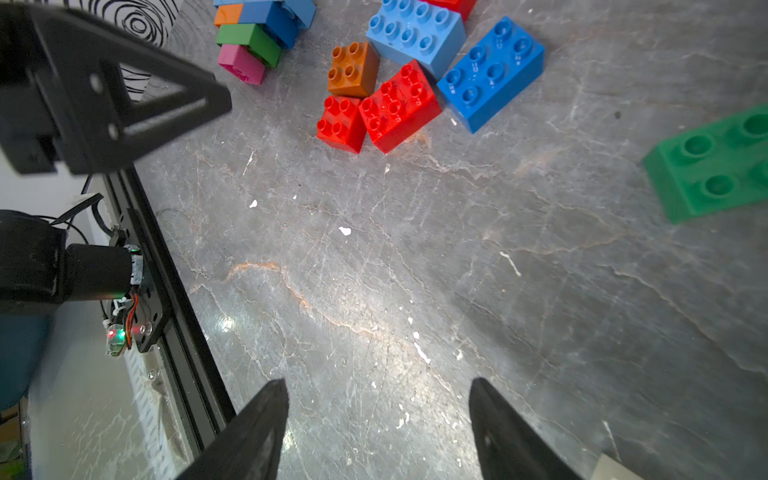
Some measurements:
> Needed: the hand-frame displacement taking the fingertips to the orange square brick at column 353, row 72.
1.9cm to the left; 10.2cm up; 16.0cm forward
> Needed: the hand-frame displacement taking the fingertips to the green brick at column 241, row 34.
13.3cm to the left; 13.7cm up; 24.9cm forward
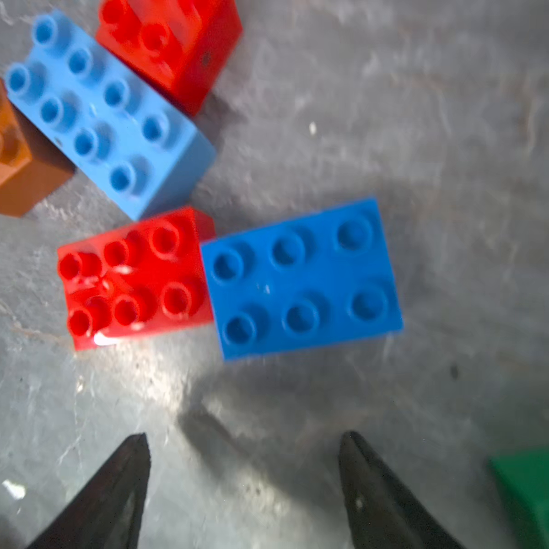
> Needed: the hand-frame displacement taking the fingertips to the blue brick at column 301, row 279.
1.5cm to the right; 5.0cm up; 1.0cm forward
